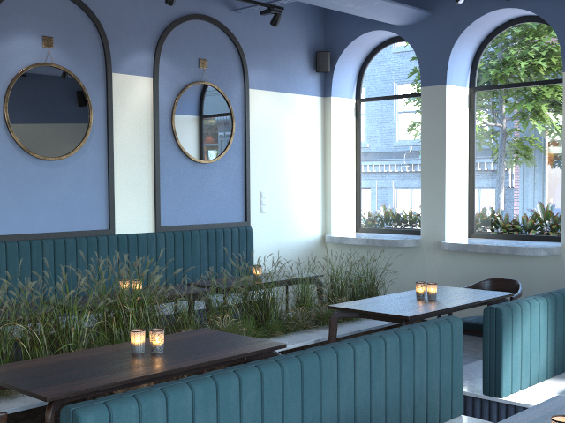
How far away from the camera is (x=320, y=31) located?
9.55 meters

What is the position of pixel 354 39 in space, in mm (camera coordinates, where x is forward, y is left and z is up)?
(9272, -849, 2036)

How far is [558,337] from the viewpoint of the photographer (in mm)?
4717

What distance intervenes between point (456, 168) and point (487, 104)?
31.1 inches

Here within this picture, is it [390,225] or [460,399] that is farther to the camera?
[390,225]

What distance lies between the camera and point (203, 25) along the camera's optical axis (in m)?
8.20

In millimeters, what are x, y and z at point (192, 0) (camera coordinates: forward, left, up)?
(8093, 921, 2173)

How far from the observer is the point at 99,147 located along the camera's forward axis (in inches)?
288

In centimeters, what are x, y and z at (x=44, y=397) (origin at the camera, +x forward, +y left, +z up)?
(322, 98, -77)

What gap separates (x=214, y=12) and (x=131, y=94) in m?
1.42

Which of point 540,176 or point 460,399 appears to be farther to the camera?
point 540,176

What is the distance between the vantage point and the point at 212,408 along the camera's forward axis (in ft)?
8.89

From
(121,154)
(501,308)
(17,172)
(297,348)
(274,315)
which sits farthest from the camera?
(121,154)

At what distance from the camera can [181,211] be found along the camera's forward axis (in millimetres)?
8035

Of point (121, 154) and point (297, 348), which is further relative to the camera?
point (121, 154)

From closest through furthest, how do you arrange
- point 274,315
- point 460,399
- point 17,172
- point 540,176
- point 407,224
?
point 460,399 → point 274,315 → point 17,172 → point 540,176 → point 407,224

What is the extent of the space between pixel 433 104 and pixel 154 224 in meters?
3.28

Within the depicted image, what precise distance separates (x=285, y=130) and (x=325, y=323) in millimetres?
3465

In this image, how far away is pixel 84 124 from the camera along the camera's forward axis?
23.6 feet

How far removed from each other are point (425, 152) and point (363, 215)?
1.55 m

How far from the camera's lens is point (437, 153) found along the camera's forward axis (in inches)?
336

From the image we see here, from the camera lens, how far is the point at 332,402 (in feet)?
10.4

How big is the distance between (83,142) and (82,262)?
1.09 m
